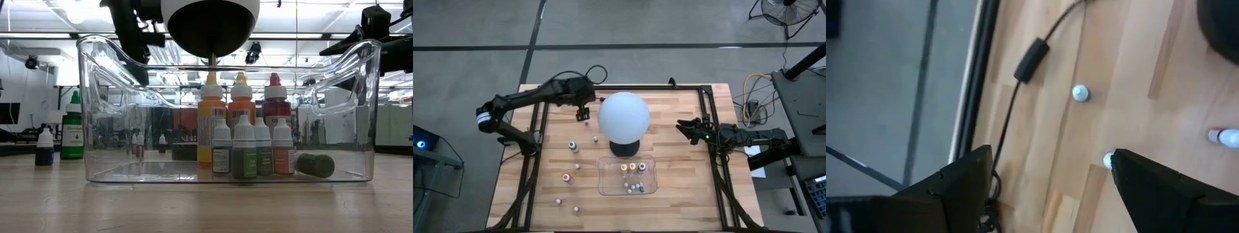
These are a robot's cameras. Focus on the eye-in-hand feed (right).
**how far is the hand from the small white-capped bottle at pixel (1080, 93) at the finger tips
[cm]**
15.5 cm

